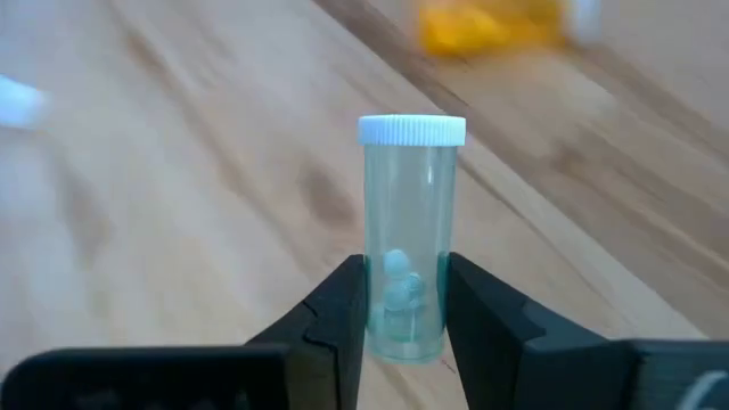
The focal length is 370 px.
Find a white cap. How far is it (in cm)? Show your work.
Location: (385, 130)
Edge pixels: (359, 130), (465, 130)
Size in the image = 465 - 359 = 106 px
Physical size ≈ 2.6 cm
Distance = focal length · physical size / size in the image = 370 · 2.6 / 106 = 9.1 cm
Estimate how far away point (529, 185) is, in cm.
14.2
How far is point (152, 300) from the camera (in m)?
0.203
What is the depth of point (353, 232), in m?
0.165
